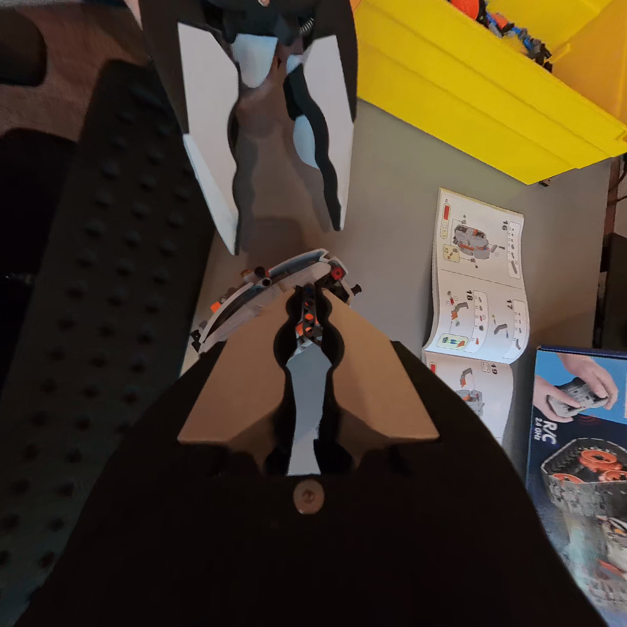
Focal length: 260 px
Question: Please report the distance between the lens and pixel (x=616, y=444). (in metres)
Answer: Approximately 0.244m.

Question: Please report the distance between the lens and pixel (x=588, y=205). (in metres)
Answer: Approximately 0.364m.

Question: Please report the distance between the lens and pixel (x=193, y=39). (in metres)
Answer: Approximately 0.118m.

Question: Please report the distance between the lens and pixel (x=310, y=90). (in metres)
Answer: Approximately 0.145m.

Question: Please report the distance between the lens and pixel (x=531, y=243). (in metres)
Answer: Approximately 0.331m.

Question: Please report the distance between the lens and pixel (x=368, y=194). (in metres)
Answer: Approximately 0.269m.

